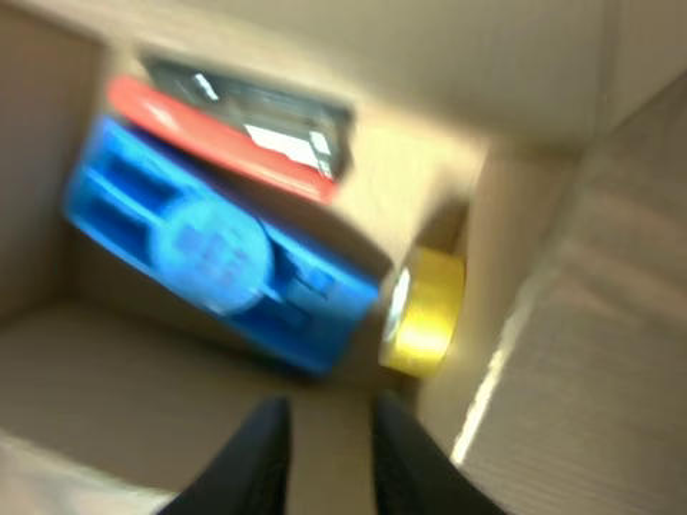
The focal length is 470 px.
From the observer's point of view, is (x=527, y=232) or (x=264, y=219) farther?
(x=264, y=219)

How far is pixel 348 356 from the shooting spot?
235mm

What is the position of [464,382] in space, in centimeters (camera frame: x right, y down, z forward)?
(3.6, 3.8, 14.1)

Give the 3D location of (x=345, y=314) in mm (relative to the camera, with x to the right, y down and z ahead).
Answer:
(1, 26, 218)

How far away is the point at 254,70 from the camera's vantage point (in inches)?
7.27

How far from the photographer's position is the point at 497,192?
0.575 ft

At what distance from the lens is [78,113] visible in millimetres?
208

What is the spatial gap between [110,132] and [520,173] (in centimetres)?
17.1

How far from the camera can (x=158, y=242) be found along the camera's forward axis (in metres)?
0.204

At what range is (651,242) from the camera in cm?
21.0

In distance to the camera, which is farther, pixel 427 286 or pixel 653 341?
pixel 653 341

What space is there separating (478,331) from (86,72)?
0.654 feet

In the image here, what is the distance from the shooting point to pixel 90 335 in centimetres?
21.1

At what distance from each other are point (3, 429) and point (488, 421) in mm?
208

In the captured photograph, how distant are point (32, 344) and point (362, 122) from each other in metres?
0.171

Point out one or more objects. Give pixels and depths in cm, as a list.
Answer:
- yellow roll [425, 309]: 17.1 cm

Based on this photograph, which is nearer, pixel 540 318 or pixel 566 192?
pixel 566 192

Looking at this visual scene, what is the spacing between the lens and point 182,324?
24.1 centimetres
